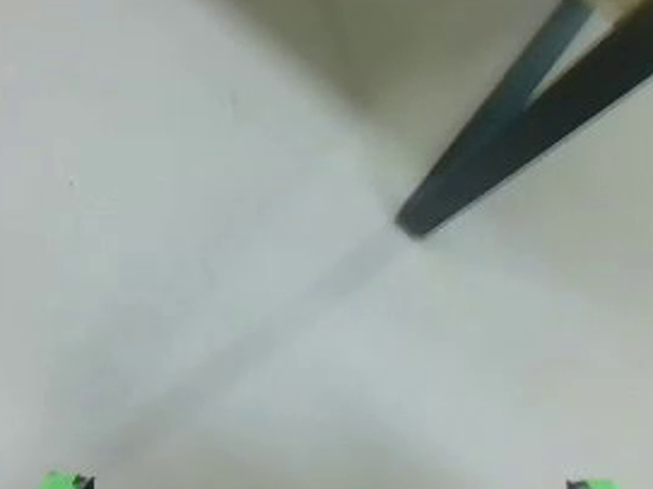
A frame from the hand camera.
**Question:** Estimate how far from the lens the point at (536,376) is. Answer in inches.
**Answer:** Around 10 inches.

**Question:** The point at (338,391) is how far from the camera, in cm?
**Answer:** About 26 centimeters.

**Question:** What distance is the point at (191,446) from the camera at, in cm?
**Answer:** Looks like 25 centimeters.

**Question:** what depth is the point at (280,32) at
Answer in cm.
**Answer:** Approximately 28 centimeters.

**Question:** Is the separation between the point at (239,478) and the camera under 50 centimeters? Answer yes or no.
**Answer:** yes

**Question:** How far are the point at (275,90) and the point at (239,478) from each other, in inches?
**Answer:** 5 inches

